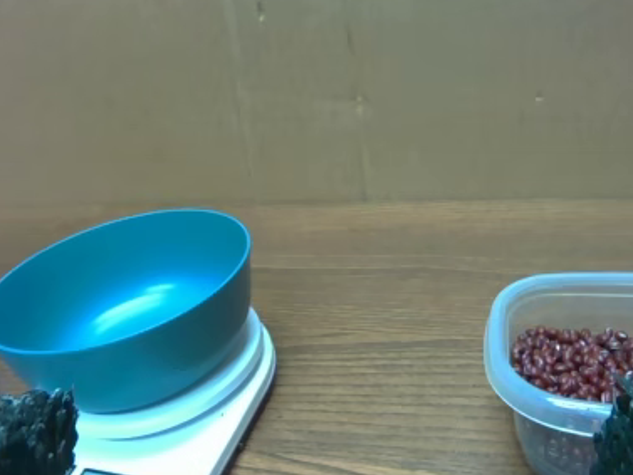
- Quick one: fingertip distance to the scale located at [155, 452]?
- About 25.8 cm.
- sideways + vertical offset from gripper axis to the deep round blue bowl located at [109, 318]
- Left by 17.4 cm, down by 16.1 cm.
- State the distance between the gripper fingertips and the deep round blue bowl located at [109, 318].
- About 35.4 cm.
